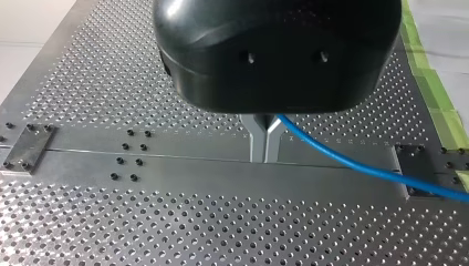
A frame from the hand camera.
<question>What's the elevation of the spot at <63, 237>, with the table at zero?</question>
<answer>~0 millimeters</answer>
